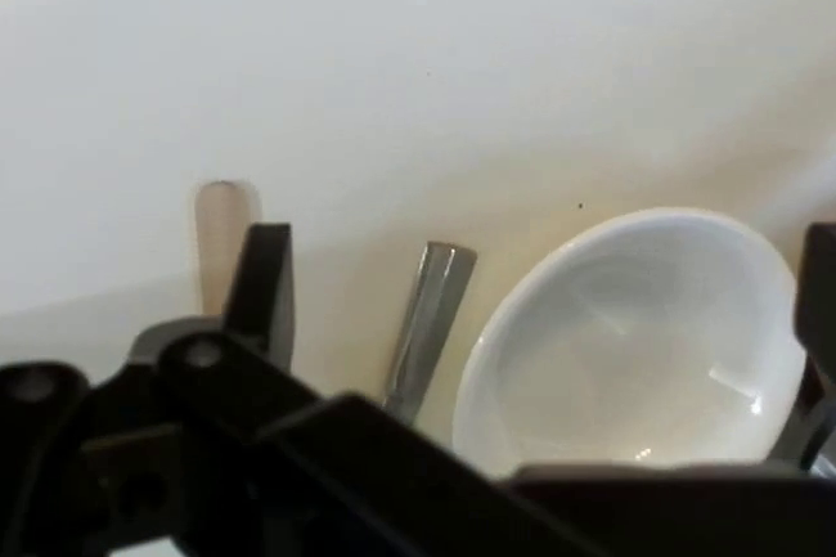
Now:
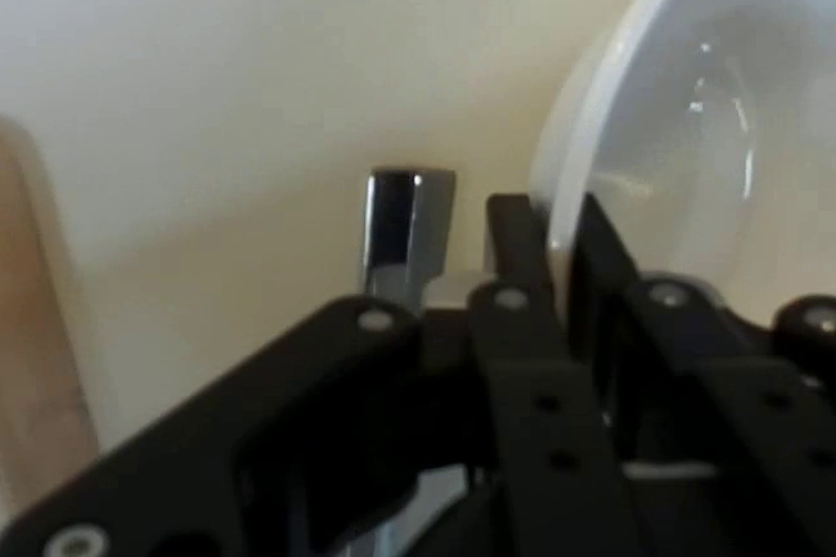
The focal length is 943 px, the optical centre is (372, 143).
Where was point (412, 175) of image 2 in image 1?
[450, 248]
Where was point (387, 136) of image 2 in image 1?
[438, 229]
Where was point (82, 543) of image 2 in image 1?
on the gripper
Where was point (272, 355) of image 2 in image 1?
on the gripper
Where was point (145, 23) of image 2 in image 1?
[324, 147]
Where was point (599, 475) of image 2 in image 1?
on the gripper
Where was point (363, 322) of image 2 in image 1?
on the gripper
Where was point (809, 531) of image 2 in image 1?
on the gripper
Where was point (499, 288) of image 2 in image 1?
on the gripper
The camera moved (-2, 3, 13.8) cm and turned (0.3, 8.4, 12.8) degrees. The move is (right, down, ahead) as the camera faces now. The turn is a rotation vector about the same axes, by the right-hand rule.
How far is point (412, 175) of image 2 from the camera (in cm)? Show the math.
Same point in image 1: (450, 248)
Lens distortion: small
Without the rotation = (450, 248) rotated by (-0.3, -8.4, -12.8) degrees = (334, 248)
Disparity in x = 334 - 412 = -78 px
Pixels from centre = 334 - 372 = -38 px
Depth = (focal length × move right - pixels from centre × move ahead) / disparity = (943 × (-2) - (-38) × 13.8) / (-78) = (-1886 - (-524.4)) / (-78) = -1361.6 / (-78) = 17.5 cm
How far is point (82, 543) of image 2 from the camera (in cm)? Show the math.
Same point in image 1: it moves with the camera, so can't triangulate
Depth by eye ≈ 8.5 cm
